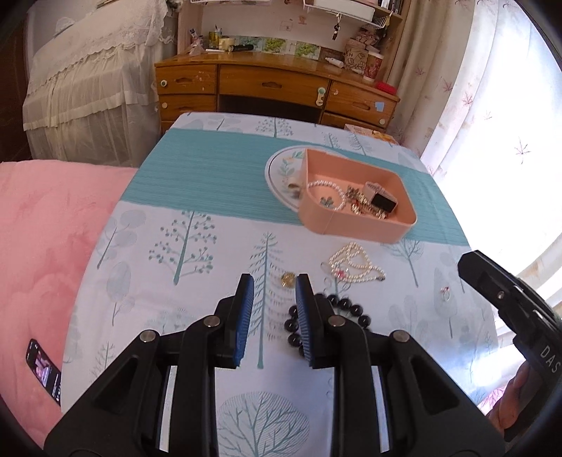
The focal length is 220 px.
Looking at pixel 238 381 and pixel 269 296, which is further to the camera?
pixel 269 296

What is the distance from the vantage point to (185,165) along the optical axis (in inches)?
13.50

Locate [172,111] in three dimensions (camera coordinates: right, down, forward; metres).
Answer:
(-0.533, -0.567, 0.928)

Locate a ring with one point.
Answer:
[446, 294]

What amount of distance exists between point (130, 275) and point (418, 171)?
0.630 m

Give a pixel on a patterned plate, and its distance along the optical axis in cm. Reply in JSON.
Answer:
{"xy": [281, 172], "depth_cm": 36.1}

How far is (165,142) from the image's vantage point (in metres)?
0.383

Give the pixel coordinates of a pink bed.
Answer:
(42, 246)

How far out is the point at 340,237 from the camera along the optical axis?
289mm

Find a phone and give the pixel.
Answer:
(44, 369)

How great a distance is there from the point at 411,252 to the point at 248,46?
1.404 metres

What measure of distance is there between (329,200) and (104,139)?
132.0cm

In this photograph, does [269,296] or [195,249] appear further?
[195,249]

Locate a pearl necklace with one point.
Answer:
[355,264]

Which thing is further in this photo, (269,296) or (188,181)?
(188,181)

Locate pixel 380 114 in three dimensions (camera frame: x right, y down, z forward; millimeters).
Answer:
(501, -510, 858)

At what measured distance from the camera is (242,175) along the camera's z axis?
0.342 m

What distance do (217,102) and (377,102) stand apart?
75.6cm

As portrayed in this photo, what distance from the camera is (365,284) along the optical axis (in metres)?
0.247

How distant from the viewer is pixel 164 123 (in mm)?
981

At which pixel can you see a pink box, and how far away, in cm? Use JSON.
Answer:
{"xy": [355, 229], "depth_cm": 27.4}

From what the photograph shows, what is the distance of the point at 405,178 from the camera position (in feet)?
1.386

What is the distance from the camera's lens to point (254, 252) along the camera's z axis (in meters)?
0.257
